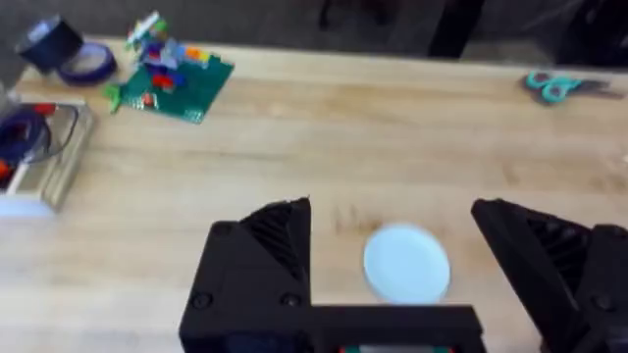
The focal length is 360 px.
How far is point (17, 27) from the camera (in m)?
2.168
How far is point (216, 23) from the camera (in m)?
2.292
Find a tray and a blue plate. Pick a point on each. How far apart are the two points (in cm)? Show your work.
Tray: pixel (40, 147), depth ≈ 50.0 cm
Blue plate: pixel (406, 262), depth ≈ 48.1 cm
Offset in the image plane ≈ 53.1 cm
Depth offset = 50.0 - 48.1 = 1.9 cm
Total distance = sqrt(offset in the image plane^2 + depth offset^2) = sqrt(53.1^2 + 1.9^2) = 53.1 cm
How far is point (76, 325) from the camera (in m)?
0.416
